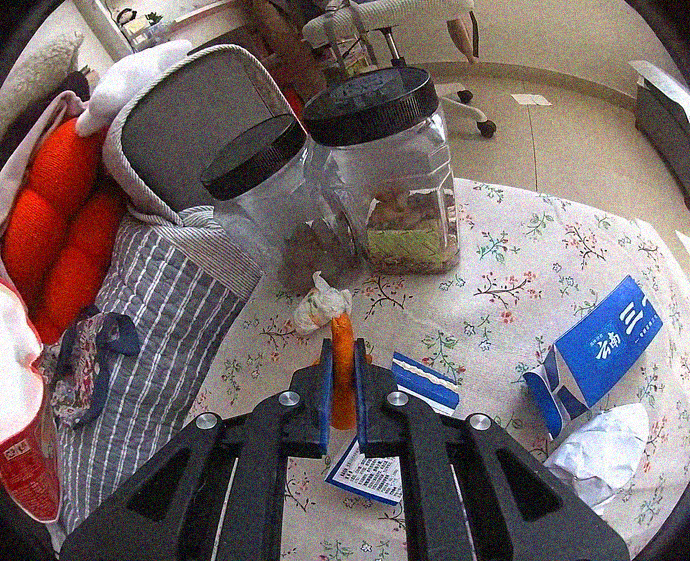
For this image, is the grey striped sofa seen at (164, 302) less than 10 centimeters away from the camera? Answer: no
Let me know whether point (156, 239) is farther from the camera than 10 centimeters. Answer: yes
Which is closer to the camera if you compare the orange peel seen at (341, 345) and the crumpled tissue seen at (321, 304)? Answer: That would be the orange peel.
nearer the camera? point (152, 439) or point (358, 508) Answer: It's point (358, 508).
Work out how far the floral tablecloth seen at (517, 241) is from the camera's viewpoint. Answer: Roughly 21.1 centimeters from the viewpoint.
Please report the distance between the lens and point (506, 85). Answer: 82.3 centimeters from the camera.
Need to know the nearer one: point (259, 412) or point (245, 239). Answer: That's point (259, 412).
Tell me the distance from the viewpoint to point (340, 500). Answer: Roughly 15.6 centimeters.
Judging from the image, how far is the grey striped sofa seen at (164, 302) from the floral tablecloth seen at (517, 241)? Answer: Somewhere around 35.4 centimeters.
